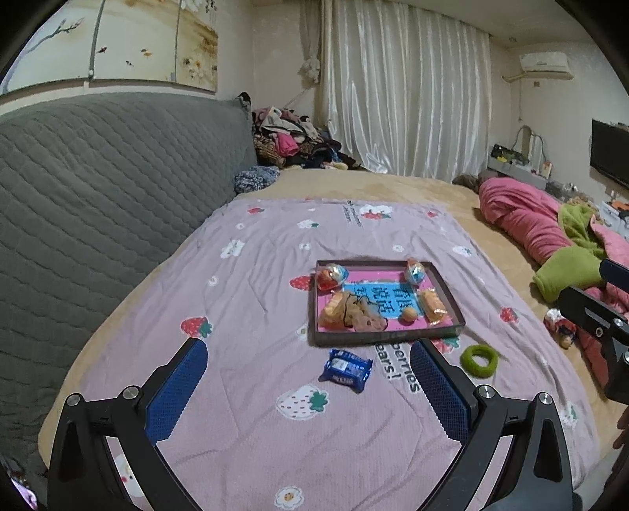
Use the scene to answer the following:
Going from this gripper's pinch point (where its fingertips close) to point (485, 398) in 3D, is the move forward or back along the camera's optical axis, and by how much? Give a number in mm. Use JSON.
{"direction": "back", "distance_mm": 72}

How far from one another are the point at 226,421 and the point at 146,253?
54.8cm

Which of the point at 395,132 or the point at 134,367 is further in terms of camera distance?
the point at 395,132

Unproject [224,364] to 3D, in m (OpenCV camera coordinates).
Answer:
(-0.145, 0.160, 0.368)

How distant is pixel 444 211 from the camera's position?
3.153 ft

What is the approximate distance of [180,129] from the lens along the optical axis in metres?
0.751

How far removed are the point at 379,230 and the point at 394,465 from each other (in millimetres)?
675

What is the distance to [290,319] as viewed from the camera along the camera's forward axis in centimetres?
46.6

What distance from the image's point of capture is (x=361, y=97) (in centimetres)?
205.2

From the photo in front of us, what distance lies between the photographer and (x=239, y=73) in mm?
1659

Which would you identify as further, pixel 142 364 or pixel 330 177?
pixel 330 177

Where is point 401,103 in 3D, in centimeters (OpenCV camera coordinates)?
(99.6, -181.8, 206.3)

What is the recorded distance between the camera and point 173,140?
27.93 inches

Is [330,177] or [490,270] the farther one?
[330,177]

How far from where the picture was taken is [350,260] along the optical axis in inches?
23.25

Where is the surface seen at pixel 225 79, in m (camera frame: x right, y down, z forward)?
(-0.688, -1.535, 1.423)

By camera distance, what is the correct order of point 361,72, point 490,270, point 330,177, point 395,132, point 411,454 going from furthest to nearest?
point 395,132 → point 361,72 → point 330,177 → point 490,270 → point 411,454

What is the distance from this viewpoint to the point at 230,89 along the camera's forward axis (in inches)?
61.51

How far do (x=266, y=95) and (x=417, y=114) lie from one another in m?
1.702

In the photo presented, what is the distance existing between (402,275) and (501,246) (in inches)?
20.92

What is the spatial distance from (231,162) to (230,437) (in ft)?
4.259

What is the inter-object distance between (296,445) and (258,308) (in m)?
0.288

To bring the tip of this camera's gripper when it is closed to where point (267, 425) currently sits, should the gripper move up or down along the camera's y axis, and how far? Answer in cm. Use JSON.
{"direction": "down", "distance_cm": 18.1}

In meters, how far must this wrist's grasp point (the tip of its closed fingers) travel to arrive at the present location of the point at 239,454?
0.253

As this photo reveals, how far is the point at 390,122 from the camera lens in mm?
2178

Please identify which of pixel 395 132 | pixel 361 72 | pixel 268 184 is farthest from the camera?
pixel 395 132

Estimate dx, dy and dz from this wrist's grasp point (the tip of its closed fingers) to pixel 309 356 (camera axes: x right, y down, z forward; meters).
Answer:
(-0.001, 0.113, 0.264)
